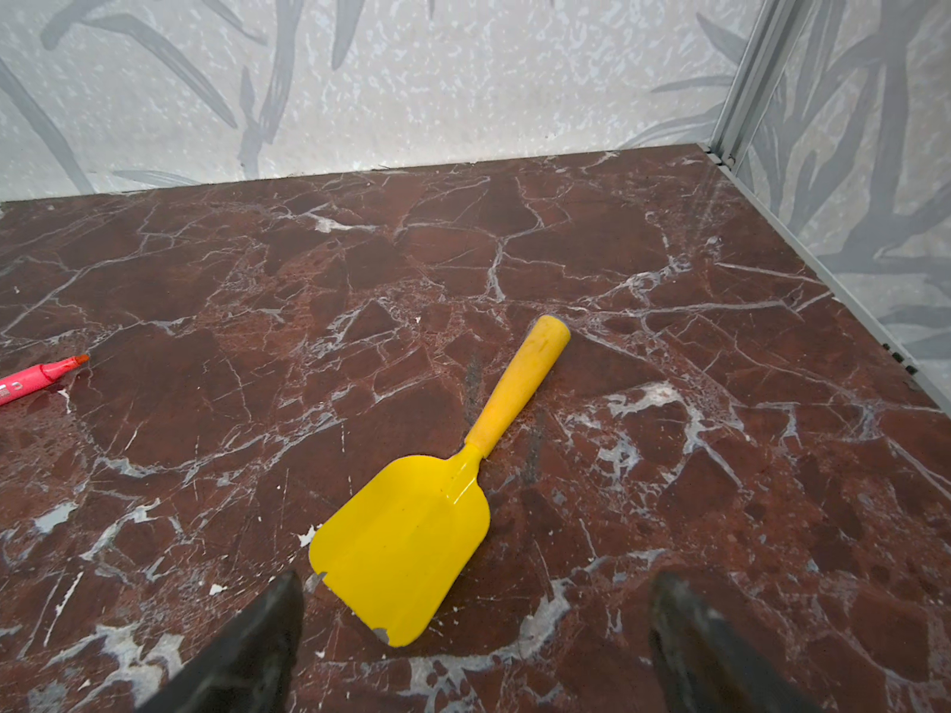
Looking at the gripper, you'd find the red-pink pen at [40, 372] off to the left in this shot.
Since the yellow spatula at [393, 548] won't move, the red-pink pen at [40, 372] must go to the right in the image to meet it.
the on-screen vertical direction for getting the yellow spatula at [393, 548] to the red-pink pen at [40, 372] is up
